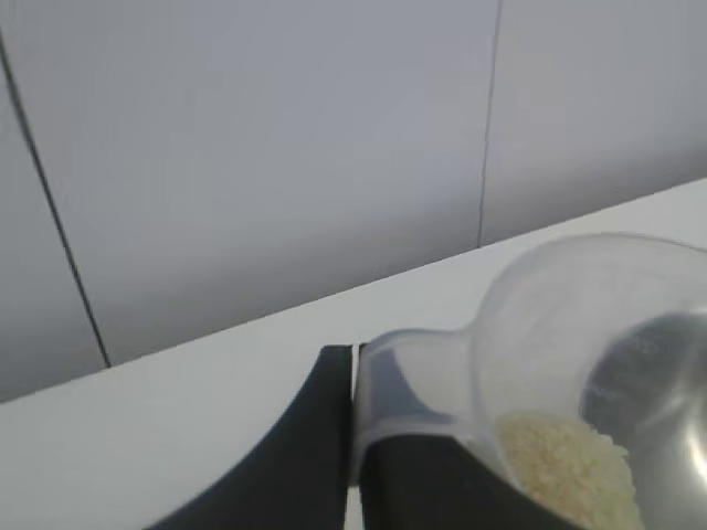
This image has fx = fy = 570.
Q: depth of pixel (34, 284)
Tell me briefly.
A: Roughly 452 millimeters from the viewpoint.
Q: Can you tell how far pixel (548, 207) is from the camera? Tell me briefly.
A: Roughly 648 millimeters from the viewpoint.
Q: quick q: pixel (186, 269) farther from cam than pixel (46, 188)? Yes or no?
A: Yes
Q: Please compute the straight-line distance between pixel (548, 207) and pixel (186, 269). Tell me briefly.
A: Estimated: 400 millimeters.
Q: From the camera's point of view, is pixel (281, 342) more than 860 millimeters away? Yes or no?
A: No
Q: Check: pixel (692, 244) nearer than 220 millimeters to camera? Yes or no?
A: No
